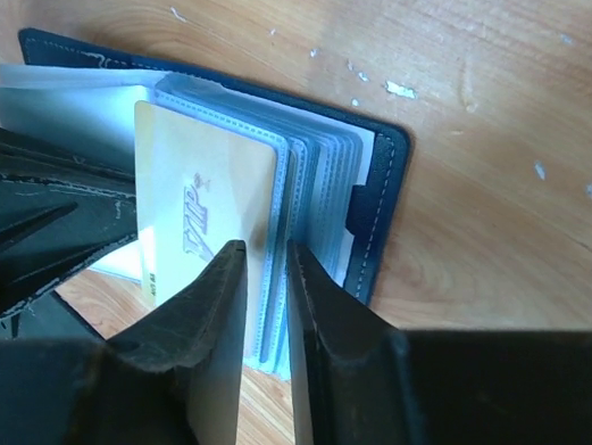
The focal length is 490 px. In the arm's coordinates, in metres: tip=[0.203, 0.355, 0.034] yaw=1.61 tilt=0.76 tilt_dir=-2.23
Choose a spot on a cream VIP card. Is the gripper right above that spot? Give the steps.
Cream VIP card: at (202, 165)
Spot straight below the gripper: (256, 247)
Offset right in the image ~ -0.018 m
Offset up in the image ~ 0.025 m
Image right, in the arm's axes = (cos(yaw), sin(yaw)) = (cos(1.61), sin(1.61)) = (-0.039, 0.999)
Image up, in the arm's axes = (-sin(yaw), cos(yaw)) = (-0.999, -0.039)
Move = offset right * image right + offset up * image up = -0.018 * (-0.039, 0.999) + 0.025 * (-0.999, -0.039) = (-0.024, -0.019) m
Goal = tip + move = (0.203, 0.355) + (-0.024, -0.019) = (0.179, 0.336) m
Distance to move = sqrt((-0.024)**2 + (-0.019)**2) = 0.031 m
Lined up (within 0.02 m)? 0.031 >= 0.02, so no
